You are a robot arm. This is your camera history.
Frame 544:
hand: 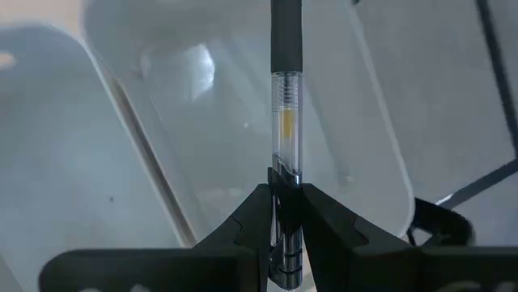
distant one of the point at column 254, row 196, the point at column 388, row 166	The point at column 388, row 166
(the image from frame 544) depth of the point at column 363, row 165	19.7 centimeters
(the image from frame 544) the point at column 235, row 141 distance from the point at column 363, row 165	10.2 centimeters
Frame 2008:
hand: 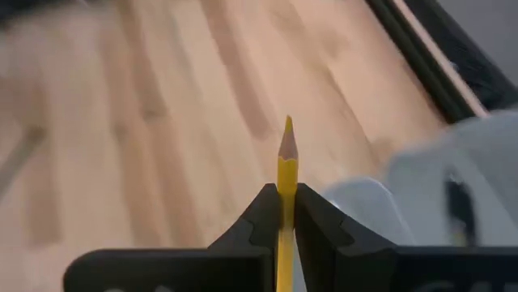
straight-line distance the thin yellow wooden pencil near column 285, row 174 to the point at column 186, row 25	38.9 centimeters
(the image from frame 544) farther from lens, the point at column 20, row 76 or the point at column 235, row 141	The point at column 235, row 141
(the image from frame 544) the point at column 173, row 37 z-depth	20.0 centimeters
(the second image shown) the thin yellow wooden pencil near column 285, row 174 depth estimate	9.3 centimeters
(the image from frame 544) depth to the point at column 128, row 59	18.8 centimeters
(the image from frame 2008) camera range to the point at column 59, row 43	42.6 centimeters
